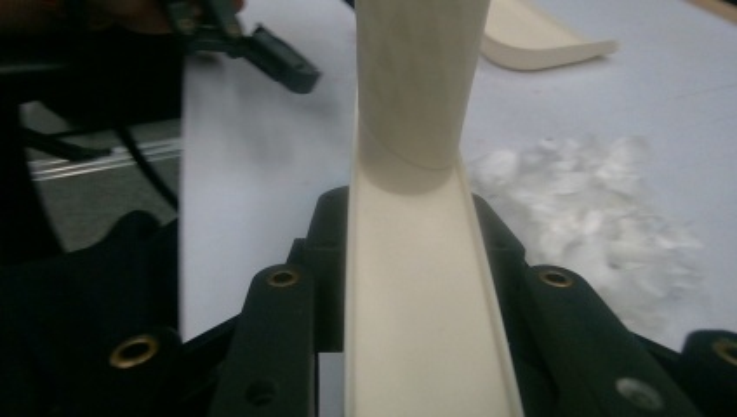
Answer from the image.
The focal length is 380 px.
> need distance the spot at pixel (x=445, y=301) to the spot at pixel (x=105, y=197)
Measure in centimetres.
About 130.9cm, straight-line.
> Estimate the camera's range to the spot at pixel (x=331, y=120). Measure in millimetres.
It's 253mm away.
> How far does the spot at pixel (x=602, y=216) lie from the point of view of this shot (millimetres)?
About 194mm from the camera.
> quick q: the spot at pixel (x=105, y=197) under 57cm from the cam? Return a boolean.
False
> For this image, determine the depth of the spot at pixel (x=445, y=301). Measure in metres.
Around 0.073m.
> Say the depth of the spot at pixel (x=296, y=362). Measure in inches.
Its depth is about 2.1in.
